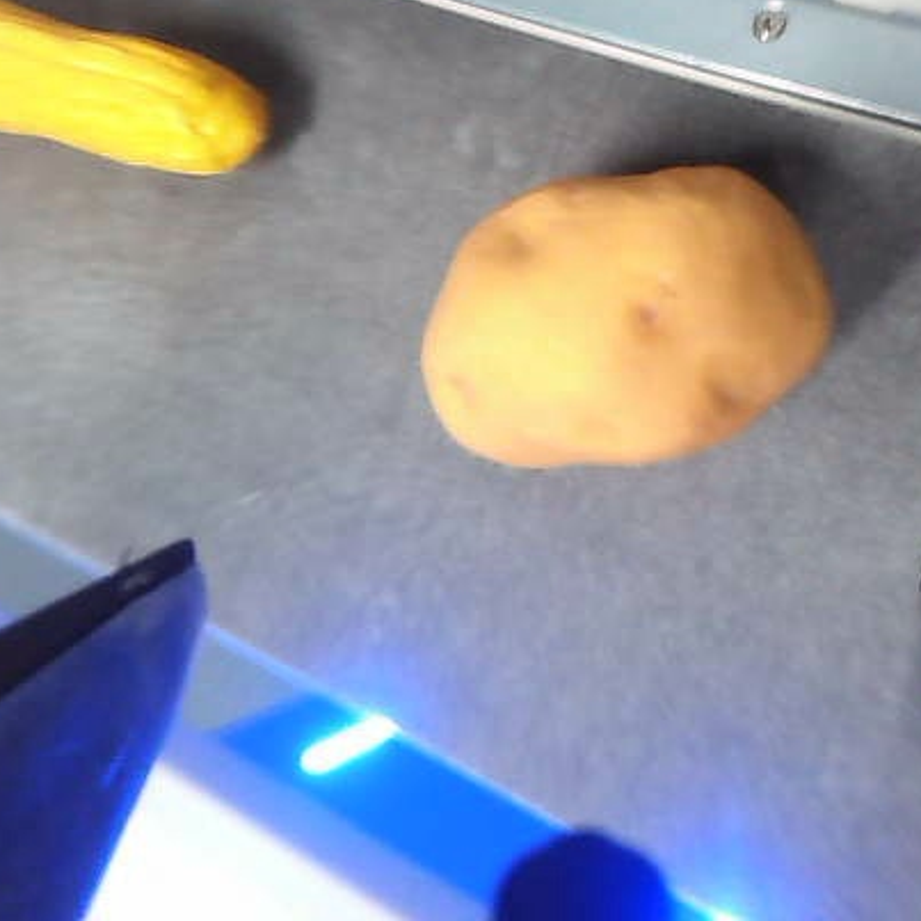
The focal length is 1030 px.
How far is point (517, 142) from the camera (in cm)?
26.9
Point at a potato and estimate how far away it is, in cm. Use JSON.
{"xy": [631, 318], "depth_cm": 19.9}
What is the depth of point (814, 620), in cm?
24.5
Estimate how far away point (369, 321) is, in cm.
28.6
